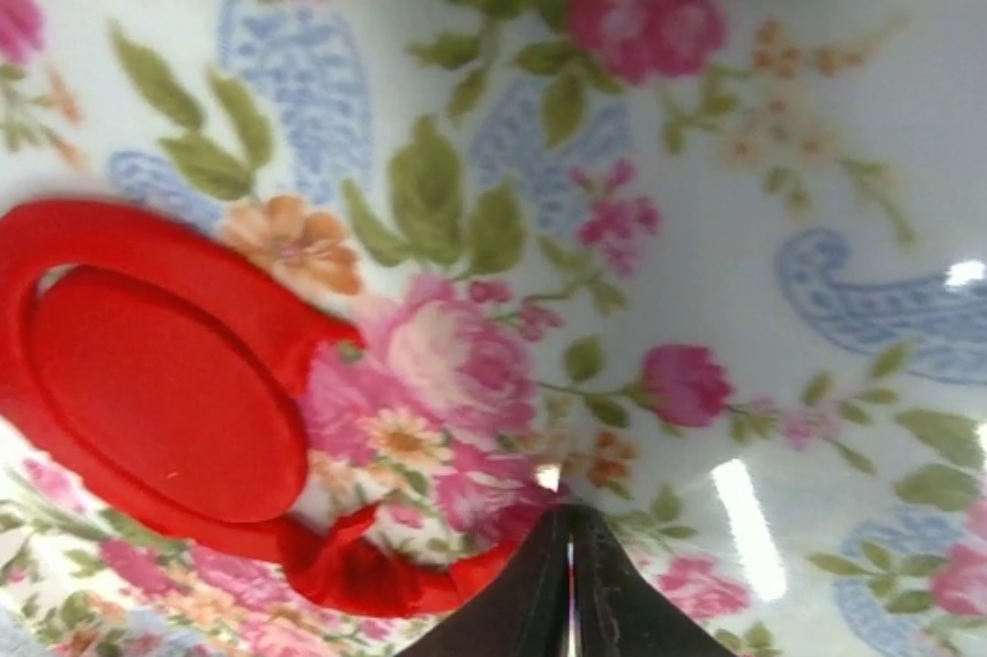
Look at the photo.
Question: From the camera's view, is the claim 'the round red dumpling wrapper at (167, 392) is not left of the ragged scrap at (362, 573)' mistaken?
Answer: yes

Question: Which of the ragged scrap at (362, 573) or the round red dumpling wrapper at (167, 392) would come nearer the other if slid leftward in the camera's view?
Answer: the ragged scrap

